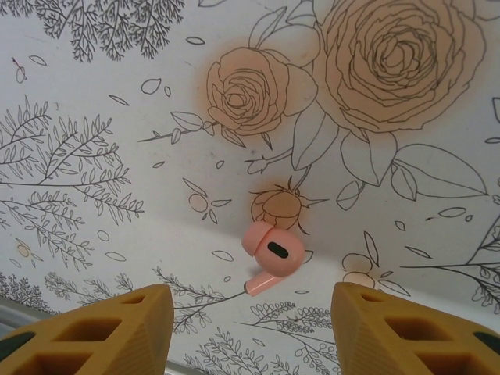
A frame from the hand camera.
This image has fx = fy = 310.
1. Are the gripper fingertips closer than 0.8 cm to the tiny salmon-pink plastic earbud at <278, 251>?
No
